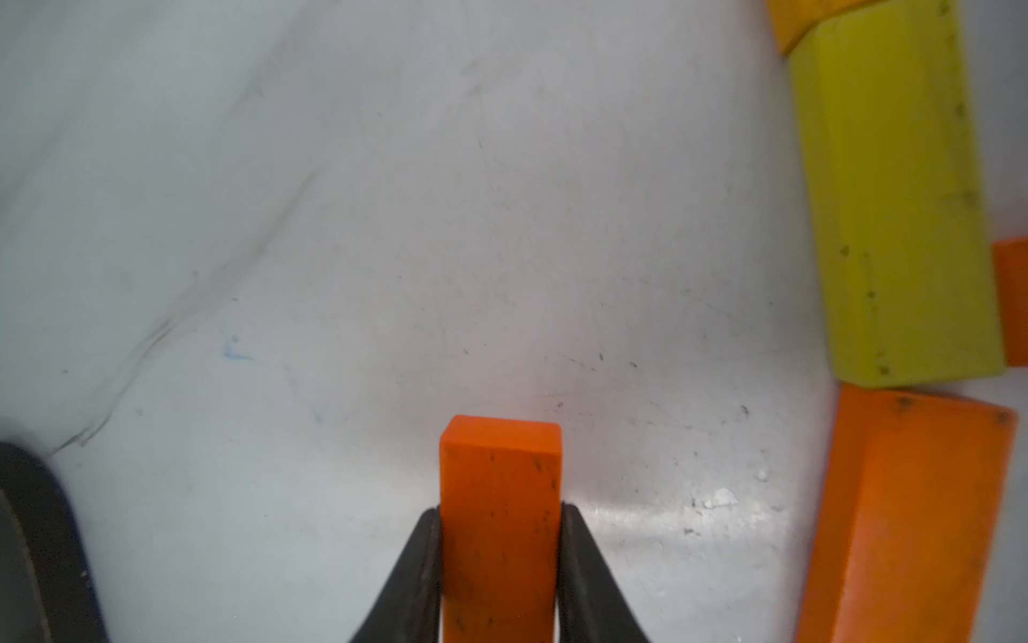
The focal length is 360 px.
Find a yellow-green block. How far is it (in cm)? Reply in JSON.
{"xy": [883, 108], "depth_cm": 8.8}
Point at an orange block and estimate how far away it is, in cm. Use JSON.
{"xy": [498, 456], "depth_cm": 8.1}
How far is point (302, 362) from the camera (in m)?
0.15
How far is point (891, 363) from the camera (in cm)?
9.2
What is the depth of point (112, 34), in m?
0.17
